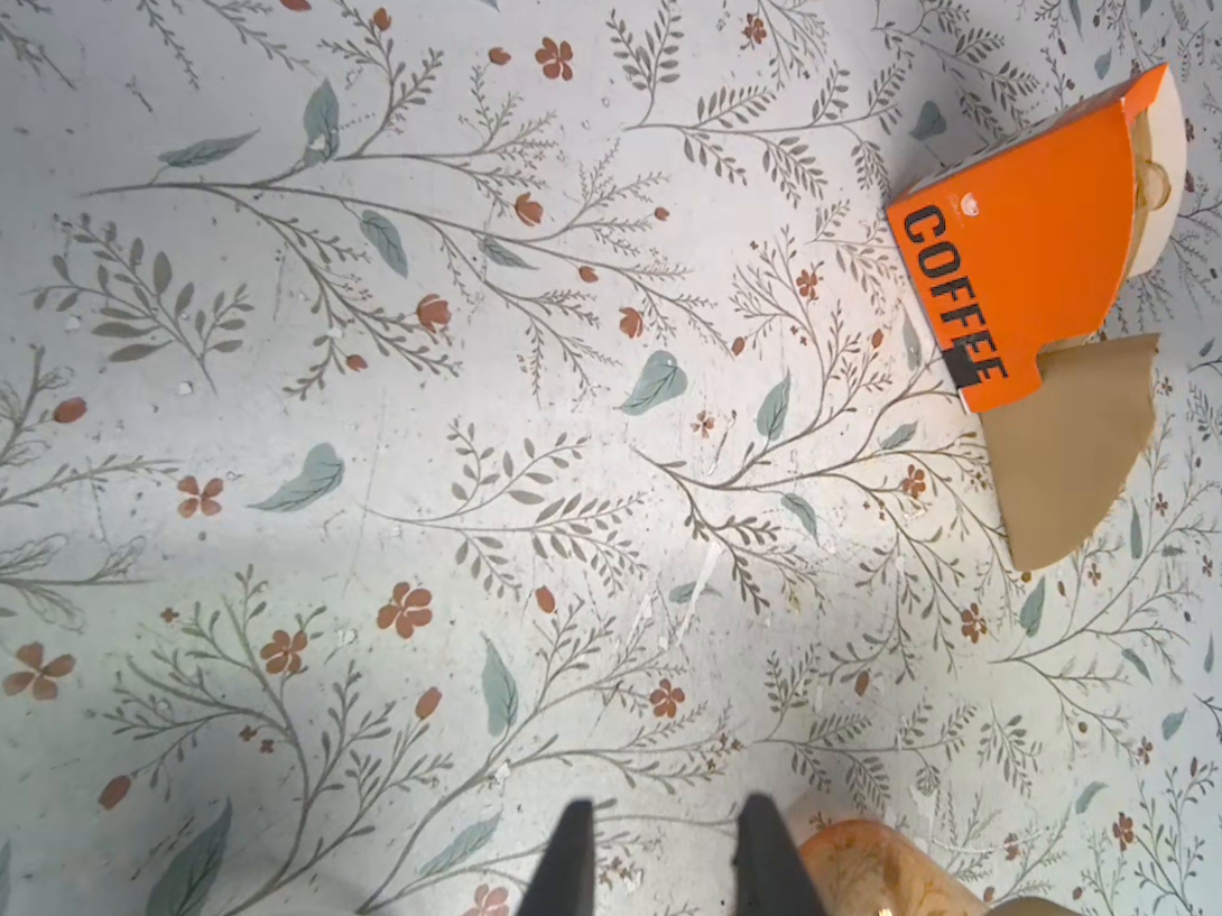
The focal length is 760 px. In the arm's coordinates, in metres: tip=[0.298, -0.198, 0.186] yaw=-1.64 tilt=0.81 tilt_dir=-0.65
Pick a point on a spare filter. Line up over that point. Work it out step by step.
Spare filter: pixel (1070, 459)
Going straight down, the gripper lands at: (383, 675)
Offset right in the picture ≈ 0.290 m
Offset up in the picture ≈ 0.076 m
Picture right, in the arm's axes = (cos(yaw), sin(yaw)) = (cos(-1.64), sin(-1.64)) = (-0.069, -0.998)
Picture up, in the arm's axes = (-sin(yaw), cos(yaw)) = (0.998, -0.069)
Move = offset right · picture right + offset up · picture up = 0.290 · (-0.069, -0.998) + 0.076 · (0.998, -0.069) = (0.056, -0.295) m
Goal = tip + move = (0.298, -0.198) + (0.056, -0.295) = (0.354, -0.493) m
Distance to move = √(0.056² + (-0.295)²) = 0.300 m
Lined up already (within 0.02 m)? 0.300 ≥ 0.02, so no
